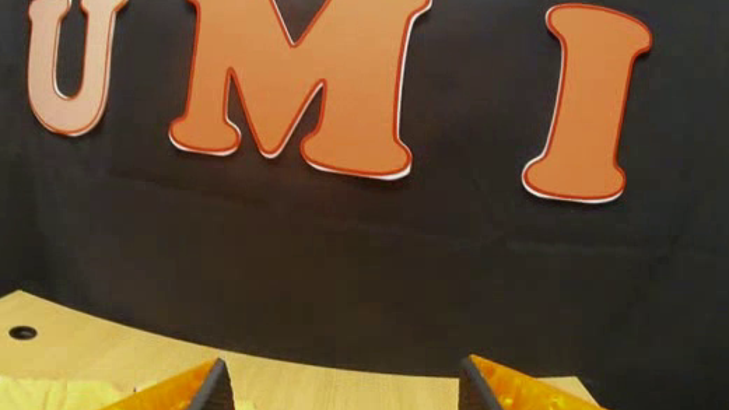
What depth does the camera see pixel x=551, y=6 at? about 0.481 metres
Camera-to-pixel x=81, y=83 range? about 0.595 metres
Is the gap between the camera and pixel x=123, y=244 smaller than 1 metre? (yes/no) yes
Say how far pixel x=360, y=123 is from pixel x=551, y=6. about 0.304 metres
